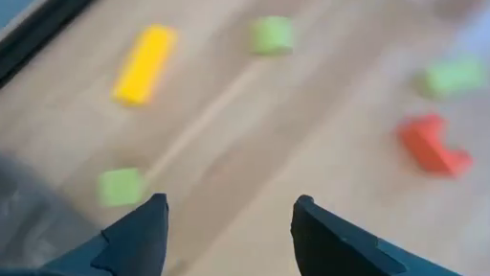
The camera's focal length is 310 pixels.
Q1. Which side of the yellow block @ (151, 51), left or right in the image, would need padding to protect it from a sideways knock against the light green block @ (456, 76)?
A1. right

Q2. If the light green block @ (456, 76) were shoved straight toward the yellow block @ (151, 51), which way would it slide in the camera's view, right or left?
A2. left

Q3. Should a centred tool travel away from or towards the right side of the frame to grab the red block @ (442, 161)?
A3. towards

